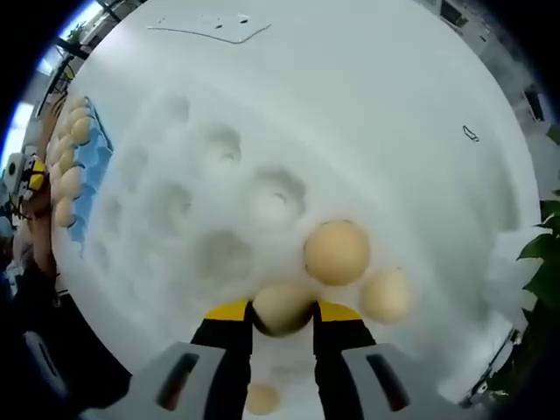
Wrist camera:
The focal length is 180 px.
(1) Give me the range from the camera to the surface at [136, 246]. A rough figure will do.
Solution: 179 mm
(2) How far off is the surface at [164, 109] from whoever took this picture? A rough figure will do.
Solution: 164 mm
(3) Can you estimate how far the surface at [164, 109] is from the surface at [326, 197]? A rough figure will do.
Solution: 217 mm
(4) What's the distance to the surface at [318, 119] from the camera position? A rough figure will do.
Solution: 158 mm
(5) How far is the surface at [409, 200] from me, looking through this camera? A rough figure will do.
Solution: 159 mm
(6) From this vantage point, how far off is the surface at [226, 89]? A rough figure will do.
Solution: 160 mm
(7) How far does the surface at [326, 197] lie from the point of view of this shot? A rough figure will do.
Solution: 163 mm
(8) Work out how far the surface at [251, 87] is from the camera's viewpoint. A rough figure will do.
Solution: 159 mm
